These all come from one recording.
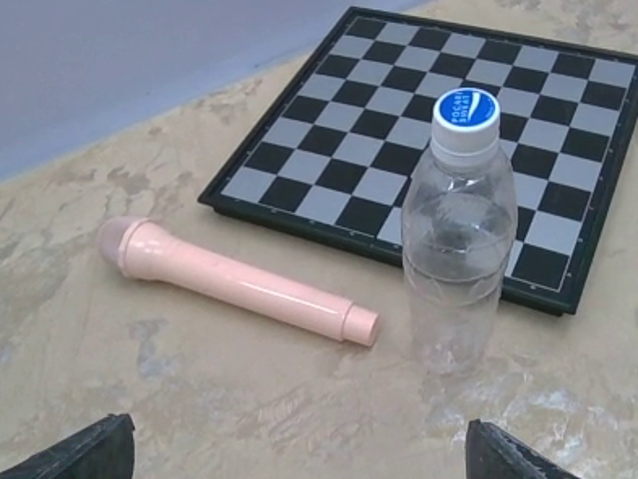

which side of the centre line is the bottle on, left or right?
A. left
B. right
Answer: B
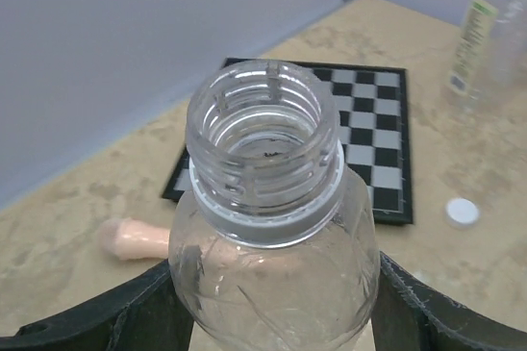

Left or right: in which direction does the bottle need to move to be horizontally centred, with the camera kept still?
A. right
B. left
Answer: B
